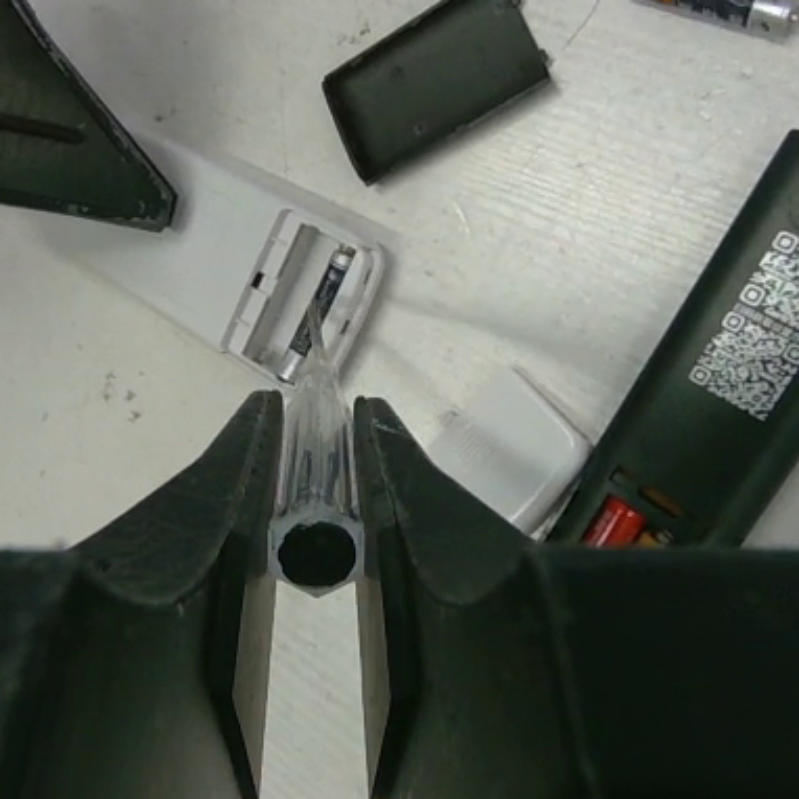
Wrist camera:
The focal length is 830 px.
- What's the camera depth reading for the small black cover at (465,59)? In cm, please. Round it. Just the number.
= 24
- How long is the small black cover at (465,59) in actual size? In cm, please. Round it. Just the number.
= 6
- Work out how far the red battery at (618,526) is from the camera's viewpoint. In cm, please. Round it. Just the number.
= 20
